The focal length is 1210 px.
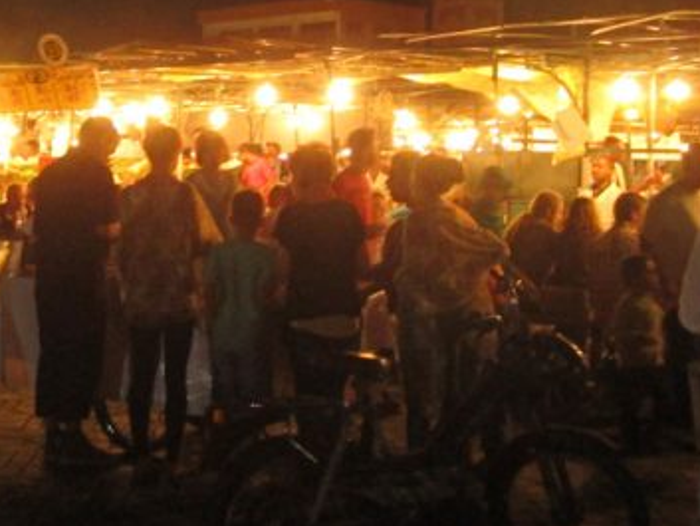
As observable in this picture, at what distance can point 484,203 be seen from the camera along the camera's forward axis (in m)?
9.72

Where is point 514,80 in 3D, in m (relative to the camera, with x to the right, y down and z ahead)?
(1.86, -2.09, 14.14)

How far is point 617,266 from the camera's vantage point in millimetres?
8760

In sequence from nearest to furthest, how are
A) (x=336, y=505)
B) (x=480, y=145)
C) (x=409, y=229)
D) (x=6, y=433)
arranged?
1. (x=336, y=505)
2. (x=409, y=229)
3. (x=6, y=433)
4. (x=480, y=145)

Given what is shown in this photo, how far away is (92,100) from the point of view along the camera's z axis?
11145mm

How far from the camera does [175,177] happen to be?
23.3 ft

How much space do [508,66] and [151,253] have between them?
6.90 metres

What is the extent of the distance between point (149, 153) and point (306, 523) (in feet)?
8.88

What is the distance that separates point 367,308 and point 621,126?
7.12 meters

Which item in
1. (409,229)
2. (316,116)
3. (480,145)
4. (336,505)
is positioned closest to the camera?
(336,505)

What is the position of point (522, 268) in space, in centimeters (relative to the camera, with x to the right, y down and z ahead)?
(124, 4, 908)

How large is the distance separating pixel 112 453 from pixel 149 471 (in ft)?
1.89

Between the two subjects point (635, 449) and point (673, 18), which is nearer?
point (635, 449)

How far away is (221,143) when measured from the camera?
7758 mm

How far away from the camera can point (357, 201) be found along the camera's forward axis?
887 centimetres

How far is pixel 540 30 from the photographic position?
11277 mm

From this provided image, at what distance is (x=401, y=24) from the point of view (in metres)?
49.0

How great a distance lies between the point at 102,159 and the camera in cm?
691

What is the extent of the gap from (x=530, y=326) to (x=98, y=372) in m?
2.51

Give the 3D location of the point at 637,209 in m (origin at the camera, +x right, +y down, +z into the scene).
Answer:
(2.02, -0.38, 8.90)

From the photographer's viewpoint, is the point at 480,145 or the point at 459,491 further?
the point at 480,145

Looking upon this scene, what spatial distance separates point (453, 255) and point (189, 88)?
10766 mm

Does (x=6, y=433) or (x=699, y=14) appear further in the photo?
(x=699, y=14)
